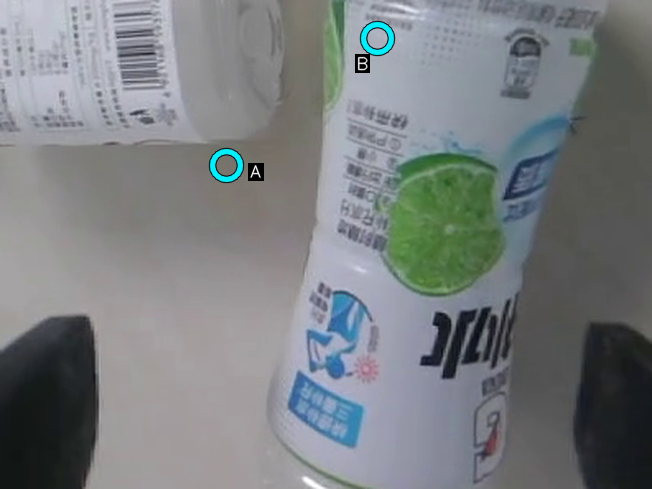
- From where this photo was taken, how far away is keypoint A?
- Looks like 284mm.
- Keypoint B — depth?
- Keypoint B sits about 185mm away.
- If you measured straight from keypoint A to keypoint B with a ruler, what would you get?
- Around 111mm, point to point.
